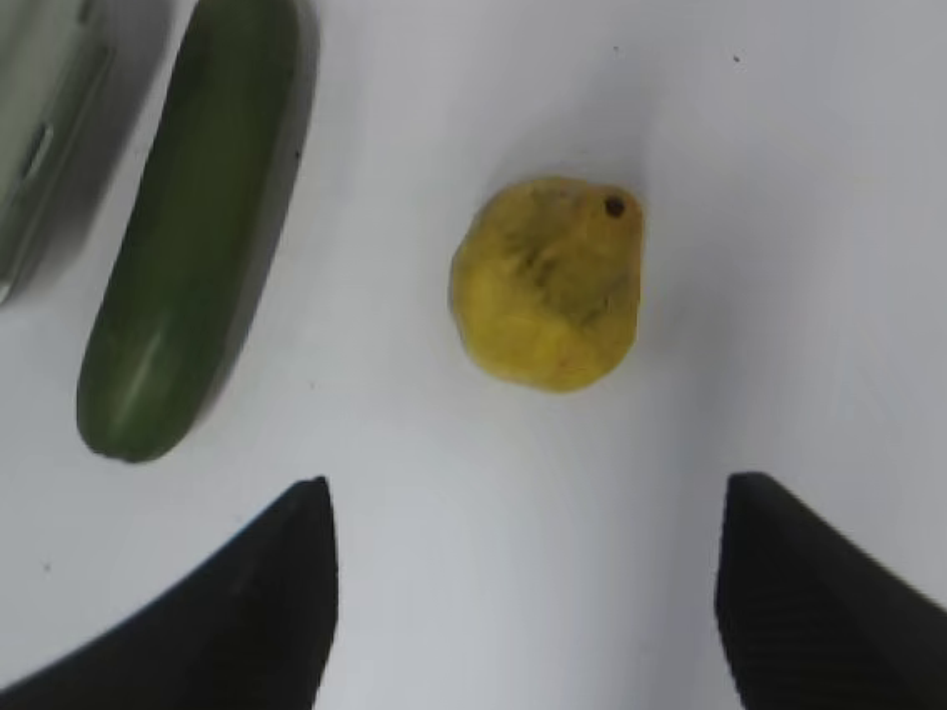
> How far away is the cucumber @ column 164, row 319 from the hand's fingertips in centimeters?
18.8
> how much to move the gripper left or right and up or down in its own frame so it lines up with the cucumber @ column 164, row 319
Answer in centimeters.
left by 11.4 / down by 2.3
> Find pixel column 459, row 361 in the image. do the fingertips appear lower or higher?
lower
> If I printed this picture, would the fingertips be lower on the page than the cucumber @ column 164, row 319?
yes
